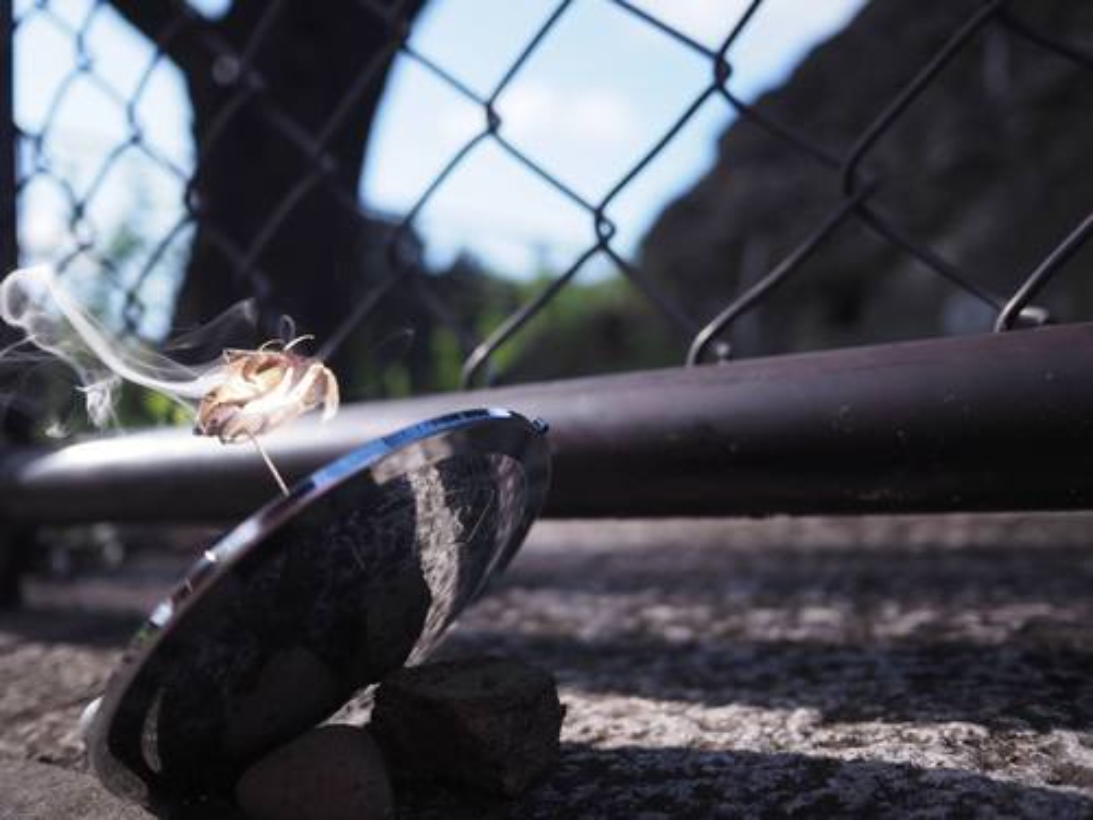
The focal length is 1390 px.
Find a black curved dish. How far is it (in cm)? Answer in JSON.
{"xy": [318, 602], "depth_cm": 25.6}
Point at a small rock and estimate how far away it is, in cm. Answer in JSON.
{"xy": [471, 722], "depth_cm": 28.0}
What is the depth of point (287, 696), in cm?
26.9
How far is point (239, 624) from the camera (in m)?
0.246
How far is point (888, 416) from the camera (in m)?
0.319
